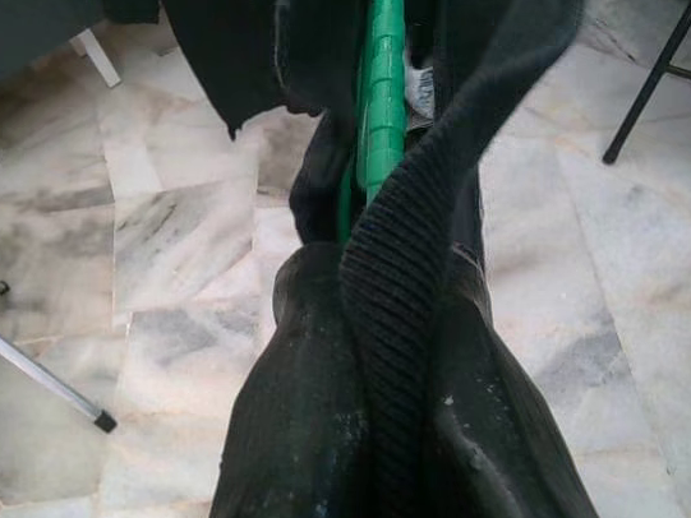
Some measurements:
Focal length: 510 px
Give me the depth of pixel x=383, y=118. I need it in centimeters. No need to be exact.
11
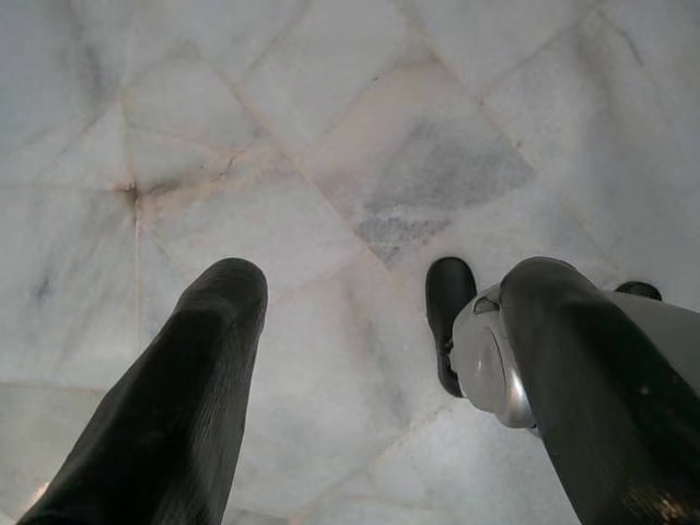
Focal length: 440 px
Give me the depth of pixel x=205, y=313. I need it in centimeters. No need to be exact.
7
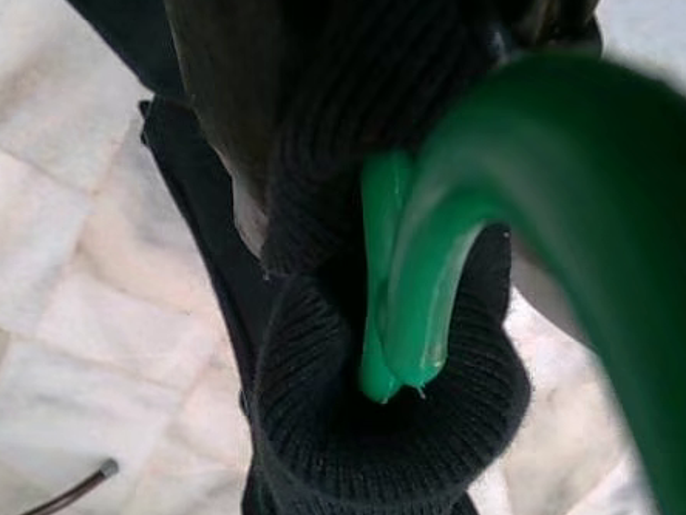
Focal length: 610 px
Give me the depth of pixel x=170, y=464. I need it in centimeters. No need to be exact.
104
